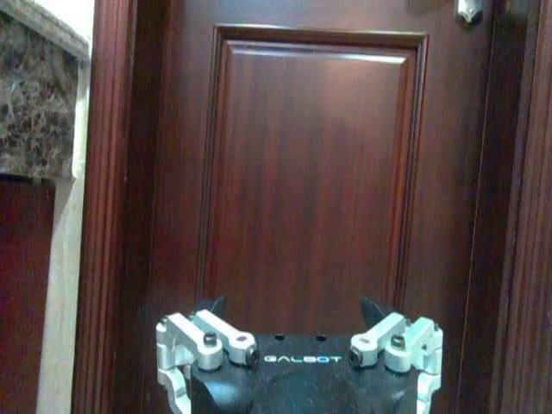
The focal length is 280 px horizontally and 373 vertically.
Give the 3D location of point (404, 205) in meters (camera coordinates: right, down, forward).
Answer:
(0.246, -0.008, 0.554)

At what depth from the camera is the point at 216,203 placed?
602mm

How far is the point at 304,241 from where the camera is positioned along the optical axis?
582 mm

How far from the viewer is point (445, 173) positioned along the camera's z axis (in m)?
0.54

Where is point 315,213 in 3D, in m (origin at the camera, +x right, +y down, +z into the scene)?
(0.072, 0.004, 0.578)

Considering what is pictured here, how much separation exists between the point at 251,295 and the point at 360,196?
27.6 cm

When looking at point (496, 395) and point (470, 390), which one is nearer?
point (496, 395)

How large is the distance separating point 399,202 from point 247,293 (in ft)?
1.13

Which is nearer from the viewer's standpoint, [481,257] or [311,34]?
[481,257]

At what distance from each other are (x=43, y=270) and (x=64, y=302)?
2.33 inches

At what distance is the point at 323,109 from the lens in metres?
0.57

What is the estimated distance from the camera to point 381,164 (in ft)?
1.83

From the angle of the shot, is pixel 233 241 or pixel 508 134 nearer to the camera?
pixel 508 134

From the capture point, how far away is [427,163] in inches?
21.44

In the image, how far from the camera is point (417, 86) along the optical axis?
545mm

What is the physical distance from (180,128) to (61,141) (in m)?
0.21

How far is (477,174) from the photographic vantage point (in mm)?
528

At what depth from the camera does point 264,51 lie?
1.907 feet

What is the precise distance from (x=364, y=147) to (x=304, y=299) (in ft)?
0.87

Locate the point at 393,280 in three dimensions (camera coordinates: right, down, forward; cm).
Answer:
(22.8, 10.6, 56.1)

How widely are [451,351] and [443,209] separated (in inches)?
8.27
